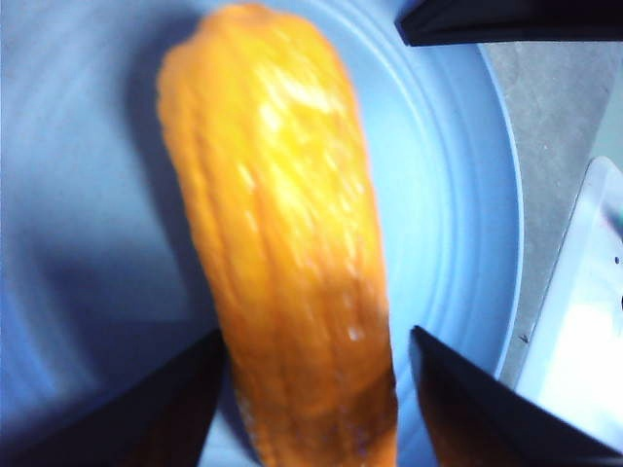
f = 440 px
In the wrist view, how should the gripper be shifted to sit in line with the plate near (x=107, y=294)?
61 millimetres left, 11 millimetres up
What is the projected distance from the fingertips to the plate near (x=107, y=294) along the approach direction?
~7 millimetres
